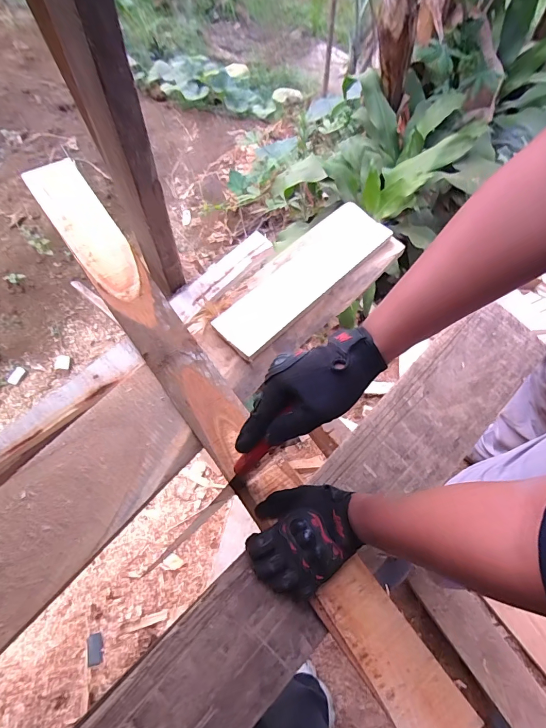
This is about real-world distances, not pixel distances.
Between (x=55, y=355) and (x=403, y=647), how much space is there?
213.8 centimetres

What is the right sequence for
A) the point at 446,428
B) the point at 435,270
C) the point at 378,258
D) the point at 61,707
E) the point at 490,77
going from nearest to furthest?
the point at 435,270 < the point at 446,428 < the point at 378,258 < the point at 61,707 < the point at 490,77

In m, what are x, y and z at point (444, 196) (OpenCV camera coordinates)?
(0.580, -0.555, 1.279)

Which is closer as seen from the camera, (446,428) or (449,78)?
(446,428)

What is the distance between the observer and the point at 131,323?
2.082 ft

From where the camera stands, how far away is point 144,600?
109.7 cm

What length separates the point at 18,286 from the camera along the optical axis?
2117mm

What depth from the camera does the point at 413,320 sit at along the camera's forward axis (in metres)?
0.371

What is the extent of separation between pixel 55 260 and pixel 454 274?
2.320 m

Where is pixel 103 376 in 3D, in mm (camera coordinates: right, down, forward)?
(-272, 23, 631)

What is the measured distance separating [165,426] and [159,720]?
0.373 metres

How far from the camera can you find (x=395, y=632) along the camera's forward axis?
44.8cm

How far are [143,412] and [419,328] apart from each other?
431mm

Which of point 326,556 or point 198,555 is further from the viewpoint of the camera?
point 198,555

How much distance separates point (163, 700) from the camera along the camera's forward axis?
1.477 ft

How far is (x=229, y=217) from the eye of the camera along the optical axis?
88.22 inches

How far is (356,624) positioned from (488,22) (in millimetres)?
1669

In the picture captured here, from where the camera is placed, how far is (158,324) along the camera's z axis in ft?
2.073

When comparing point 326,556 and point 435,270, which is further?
point 326,556

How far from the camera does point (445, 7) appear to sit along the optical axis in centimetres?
122.8

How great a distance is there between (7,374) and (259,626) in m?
2.046

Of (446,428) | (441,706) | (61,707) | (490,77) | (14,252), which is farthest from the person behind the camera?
(14,252)

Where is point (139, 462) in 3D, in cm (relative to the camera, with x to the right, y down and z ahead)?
(-19.7, 14.9, 56.7)
